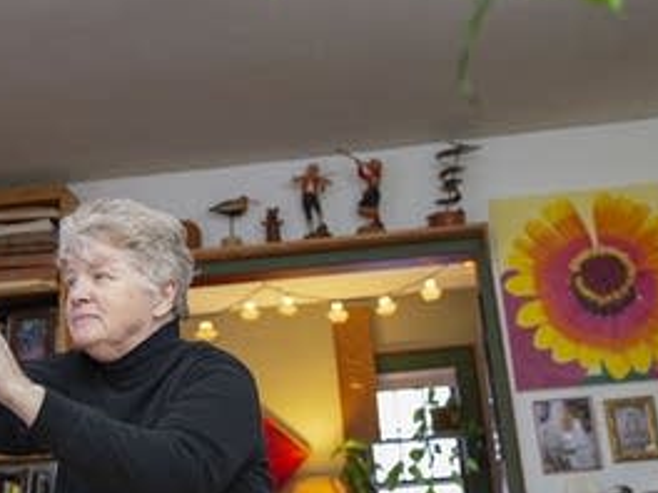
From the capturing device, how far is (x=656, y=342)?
176 inches

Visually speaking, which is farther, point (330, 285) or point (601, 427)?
point (330, 285)

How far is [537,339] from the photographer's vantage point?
449cm

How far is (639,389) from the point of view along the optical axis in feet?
14.5

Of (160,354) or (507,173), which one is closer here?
(160,354)

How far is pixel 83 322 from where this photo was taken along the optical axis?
1.65m

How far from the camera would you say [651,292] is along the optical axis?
14.9 feet

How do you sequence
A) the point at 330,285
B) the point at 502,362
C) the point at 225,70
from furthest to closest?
1. the point at 330,285
2. the point at 502,362
3. the point at 225,70

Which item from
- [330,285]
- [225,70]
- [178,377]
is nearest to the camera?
[178,377]

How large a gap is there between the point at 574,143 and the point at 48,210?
7.46 ft

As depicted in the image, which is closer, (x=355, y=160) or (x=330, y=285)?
(x=355, y=160)

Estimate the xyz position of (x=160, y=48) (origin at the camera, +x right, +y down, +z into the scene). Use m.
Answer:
(-0.57, -0.67, 3.59)

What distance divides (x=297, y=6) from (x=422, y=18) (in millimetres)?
439

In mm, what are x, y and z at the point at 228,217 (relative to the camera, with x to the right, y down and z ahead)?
(-446, -126, 4706)

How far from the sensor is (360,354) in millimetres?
7593

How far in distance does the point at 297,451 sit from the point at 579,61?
3.87 meters

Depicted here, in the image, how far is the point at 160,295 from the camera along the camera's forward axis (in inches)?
68.9

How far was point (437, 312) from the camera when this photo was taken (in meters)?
7.71

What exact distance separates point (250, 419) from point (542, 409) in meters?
3.05

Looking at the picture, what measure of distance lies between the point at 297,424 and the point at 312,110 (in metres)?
3.60

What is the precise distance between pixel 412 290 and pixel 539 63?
3.61m

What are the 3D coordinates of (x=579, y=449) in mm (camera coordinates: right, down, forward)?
(962, 787, 4371)

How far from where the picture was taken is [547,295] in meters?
4.53
